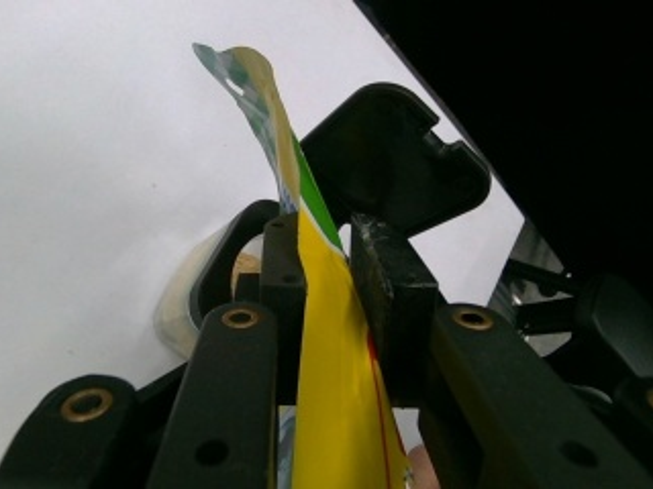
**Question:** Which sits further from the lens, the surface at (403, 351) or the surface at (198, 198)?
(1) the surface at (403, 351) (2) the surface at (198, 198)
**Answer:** 2

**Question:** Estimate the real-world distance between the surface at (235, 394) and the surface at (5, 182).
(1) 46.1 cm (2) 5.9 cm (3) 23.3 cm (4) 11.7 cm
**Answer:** 3

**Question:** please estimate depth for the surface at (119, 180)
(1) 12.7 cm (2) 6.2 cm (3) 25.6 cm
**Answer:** 3

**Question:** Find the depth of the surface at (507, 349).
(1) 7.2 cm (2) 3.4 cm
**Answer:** 1

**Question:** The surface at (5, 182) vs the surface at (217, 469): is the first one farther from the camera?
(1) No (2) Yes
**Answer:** 2

